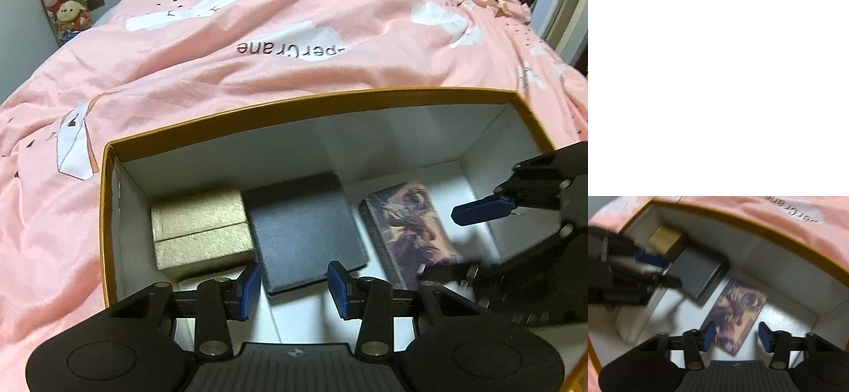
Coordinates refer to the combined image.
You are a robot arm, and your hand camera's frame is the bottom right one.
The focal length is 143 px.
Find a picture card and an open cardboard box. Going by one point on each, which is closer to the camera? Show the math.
Picture card: pixel (739, 312), depth ~ 17.8 cm
Open cardboard box: pixel (834, 269), depth ~ 9.6 cm
Comparison: 9.6 < 17.8
Closer: open cardboard box
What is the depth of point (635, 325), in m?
0.182
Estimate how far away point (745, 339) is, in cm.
16.9
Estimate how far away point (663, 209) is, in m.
0.168
